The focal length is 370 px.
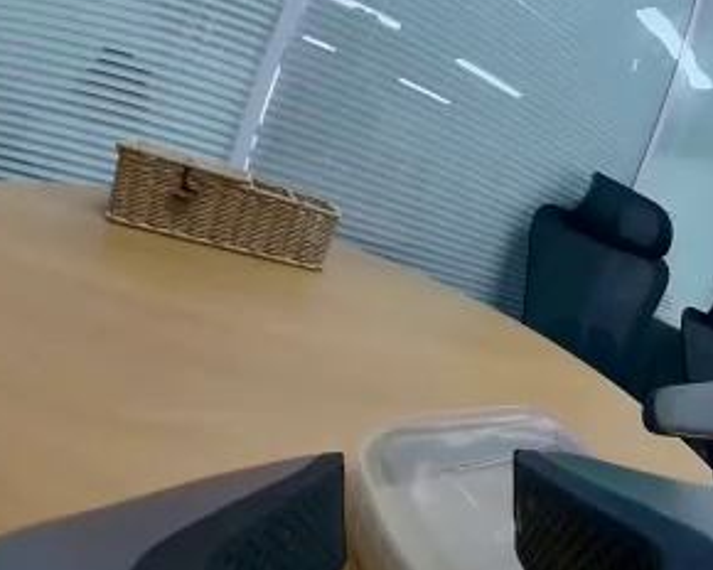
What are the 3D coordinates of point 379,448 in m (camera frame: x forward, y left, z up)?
(0.186, -0.010, -0.085)

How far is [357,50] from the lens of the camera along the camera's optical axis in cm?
71.9

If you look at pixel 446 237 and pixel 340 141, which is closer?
pixel 340 141

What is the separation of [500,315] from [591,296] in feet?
1.550

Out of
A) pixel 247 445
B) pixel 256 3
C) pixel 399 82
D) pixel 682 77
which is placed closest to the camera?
pixel 247 445

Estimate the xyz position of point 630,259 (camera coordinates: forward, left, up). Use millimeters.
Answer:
(938, -830, 77)

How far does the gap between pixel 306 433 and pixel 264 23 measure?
0.764 m

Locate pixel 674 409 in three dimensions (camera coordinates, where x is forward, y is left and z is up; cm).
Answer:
(14.2, -16.0, -6.7)

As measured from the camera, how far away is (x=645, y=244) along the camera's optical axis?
902 millimetres

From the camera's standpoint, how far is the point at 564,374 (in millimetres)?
475

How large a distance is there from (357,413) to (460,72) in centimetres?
81.4

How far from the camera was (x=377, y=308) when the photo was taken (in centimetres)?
50.2

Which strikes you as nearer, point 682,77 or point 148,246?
point 148,246

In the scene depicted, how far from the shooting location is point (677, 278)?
1.235 m

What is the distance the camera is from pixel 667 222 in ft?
2.853

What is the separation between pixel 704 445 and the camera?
4.99 inches

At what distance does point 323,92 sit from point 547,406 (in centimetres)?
72.1

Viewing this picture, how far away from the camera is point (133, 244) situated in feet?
1.395

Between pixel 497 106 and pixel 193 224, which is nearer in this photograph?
pixel 193 224

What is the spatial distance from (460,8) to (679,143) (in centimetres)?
97.6

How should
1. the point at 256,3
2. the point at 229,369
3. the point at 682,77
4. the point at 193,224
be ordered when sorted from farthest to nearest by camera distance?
1. the point at 682,77
2. the point at 256,3
3. the point at 193,224
4. the point at 229,369

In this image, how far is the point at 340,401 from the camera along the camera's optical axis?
0.917 feet

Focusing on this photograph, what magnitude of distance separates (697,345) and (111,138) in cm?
161.2
